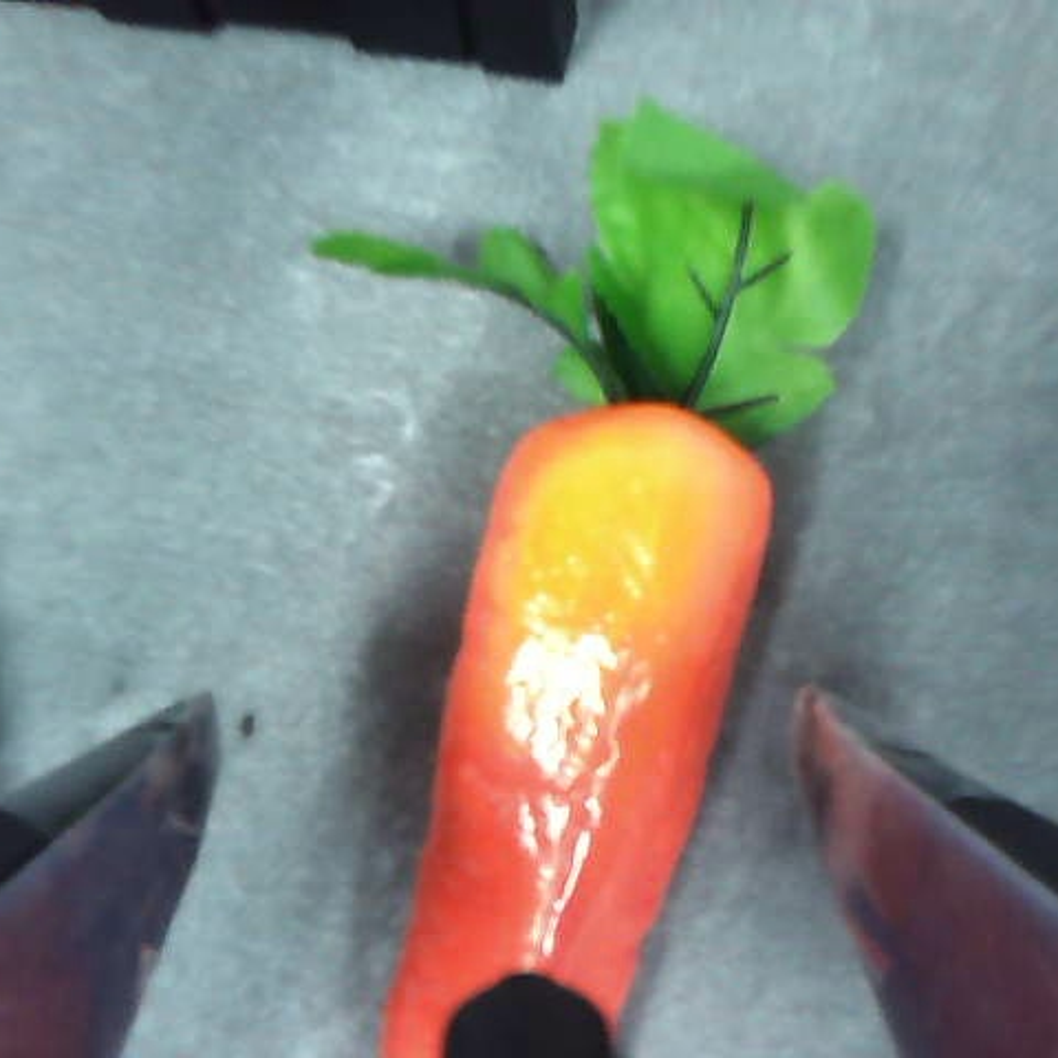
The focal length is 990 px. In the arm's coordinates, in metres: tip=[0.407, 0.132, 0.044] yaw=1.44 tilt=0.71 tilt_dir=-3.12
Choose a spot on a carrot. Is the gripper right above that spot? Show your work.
Carrot: at (591, 686)
Where the gripper would land: (510, 717)
Gap right in the picture ~ 0.012 m
Gap up in the picture ~ 0.003 m
Picture right, in the arm's axes = (cos(yaw), sin(yaw)) = (cos(1.44), sin(1.44)) = (0.130, 0.991)
Picture up, in the arm's axes = (-sin(yaw), cos(yaw)) = (-0.991, 0.130)
Move = gap right * picture right + gap up * picture up = 0.012 * (0.130, 0.991) + 0.003 * (-0.991, 0.130) = (-0.001, 0.012) m
Target = tip + move = (0.407, 0.132) + (-0.001, 0.012) = (0.406, 0.144) m
Distance to move = sqrt((-0.001)**2 + 0.012**2) = 0.012 m
Lined up (within 0.02 m)? 0.012 < 0.02, so yes
